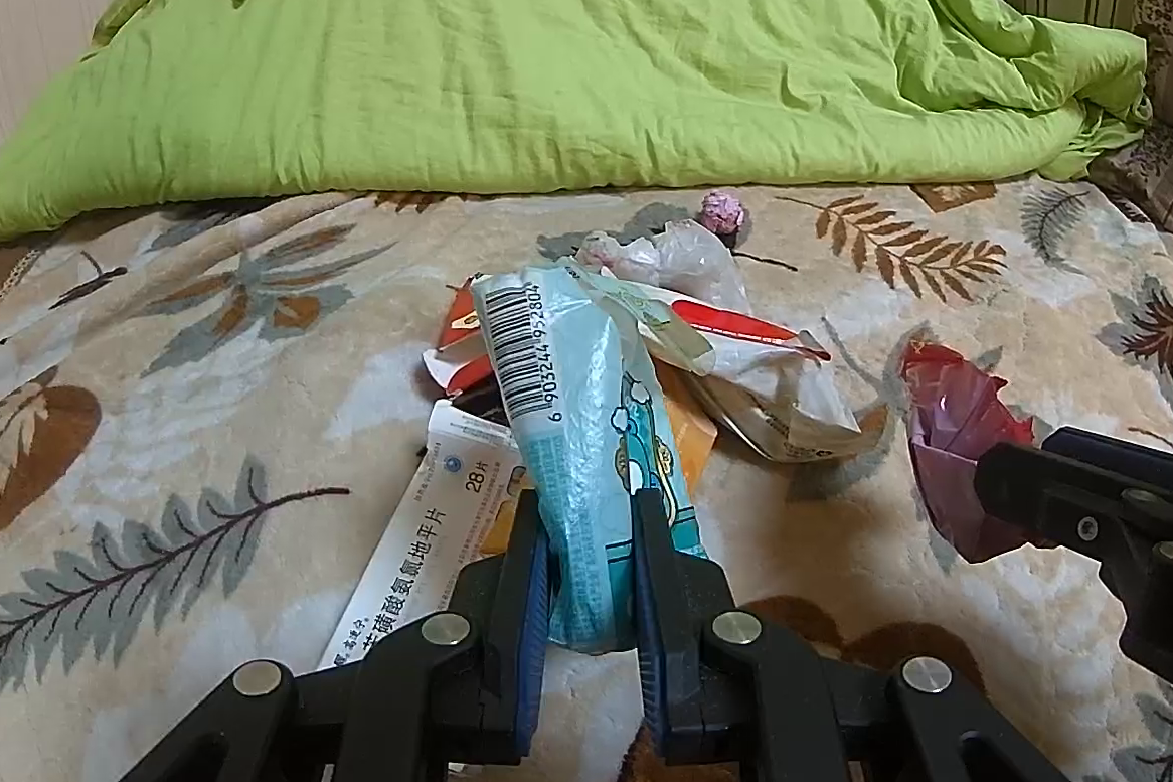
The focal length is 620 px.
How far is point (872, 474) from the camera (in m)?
0.234
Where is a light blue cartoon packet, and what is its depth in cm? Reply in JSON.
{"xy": [574, 374], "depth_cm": 11.0}
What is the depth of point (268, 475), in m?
0.212
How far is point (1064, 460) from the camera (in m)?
0.108
